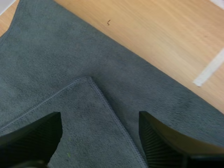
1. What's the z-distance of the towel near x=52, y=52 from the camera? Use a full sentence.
The estimated depth of the towel near x=52, y=52 from the camera is 0.198 m.
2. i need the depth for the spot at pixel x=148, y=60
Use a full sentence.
The spot at pixel x=148, y=60 lies at roughly 0.192 m from the camera.
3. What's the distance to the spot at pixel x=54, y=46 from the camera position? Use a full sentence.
The spot at pixel x=54, y=46 appears at a camera distance of 0.198 m.
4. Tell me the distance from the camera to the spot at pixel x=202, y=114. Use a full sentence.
In camera coordinates, the spot at pixel x=202, y=114 has a depth of 0.173 m.
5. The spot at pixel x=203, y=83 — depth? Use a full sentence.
The spot at pixel x=203, y=83 is at a depth of 0.181 m.
